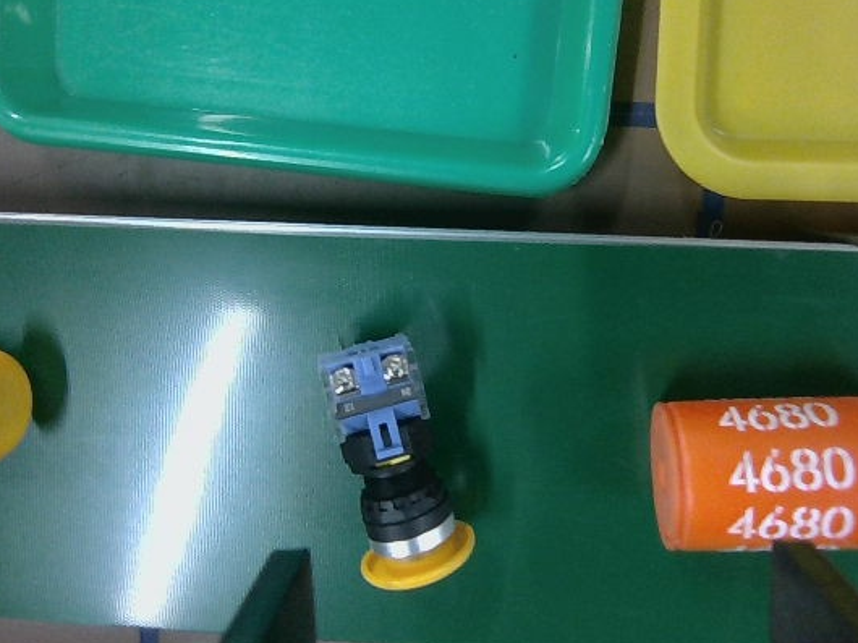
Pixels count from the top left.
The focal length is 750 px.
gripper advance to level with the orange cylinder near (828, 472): 2 inches
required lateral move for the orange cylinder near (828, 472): right
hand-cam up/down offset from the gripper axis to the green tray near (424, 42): up by 6 inches
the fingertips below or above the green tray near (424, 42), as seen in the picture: below
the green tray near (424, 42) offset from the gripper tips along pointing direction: 6 inches
